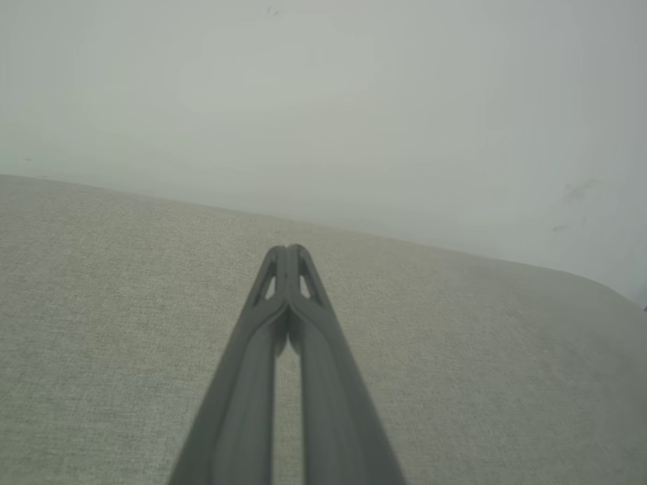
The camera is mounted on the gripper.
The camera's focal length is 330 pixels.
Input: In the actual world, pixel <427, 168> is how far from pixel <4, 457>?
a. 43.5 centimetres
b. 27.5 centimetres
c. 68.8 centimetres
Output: c. 68.8 centimetres
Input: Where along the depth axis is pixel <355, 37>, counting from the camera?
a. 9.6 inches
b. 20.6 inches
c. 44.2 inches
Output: b. 20.6 inches
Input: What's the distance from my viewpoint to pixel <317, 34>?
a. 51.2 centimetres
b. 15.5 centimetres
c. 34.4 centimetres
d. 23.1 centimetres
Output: a. 51.2 centimetres
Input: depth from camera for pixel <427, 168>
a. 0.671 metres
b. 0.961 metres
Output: a. 0.671 metres
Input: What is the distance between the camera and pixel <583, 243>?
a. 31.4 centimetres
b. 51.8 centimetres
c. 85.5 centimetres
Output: c. 85.5 centimetres
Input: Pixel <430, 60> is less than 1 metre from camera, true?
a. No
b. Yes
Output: b. Yes
